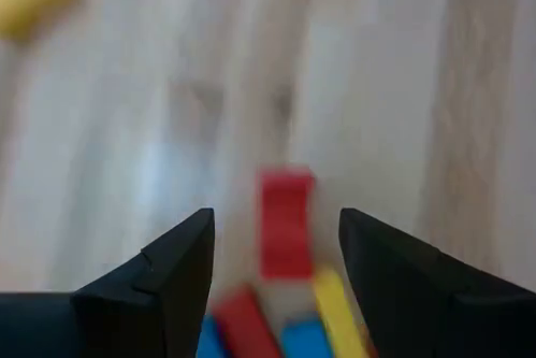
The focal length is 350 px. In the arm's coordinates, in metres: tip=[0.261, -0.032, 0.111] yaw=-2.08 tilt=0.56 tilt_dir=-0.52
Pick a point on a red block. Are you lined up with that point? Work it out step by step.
Red block: at (286, 224)
Going straight down, the gripper lands at: (261, 235)
Gap right in the image ≈ 0.014 m
Gap up in the image ≈ 0.006 m
Image right, in the arm's axes = (cos(yaw), sin(yaw)) = (cos(-2.08), sin(-2.08)) = (-0.487, -0.873)
Image up, in the arm's axes = (-sin(yaw), cos(yaw)) = (0.873, -0.487)
Move = gap right · image right + gap up · image up = 0.014 · (-0.487, -0.873) + 0.006 · (0.873, -0.487) = (-0.002, -0.015) m
Target = tip + move = (0.261, -0.032) + (-0.002, -0.015) = (0.259, -0.047) m
Length of the move = √((-0.002)² + (-0.015)²) = 0.015 m
Lined up (within 0.02 m)? 0.015 < 0.02, so yes
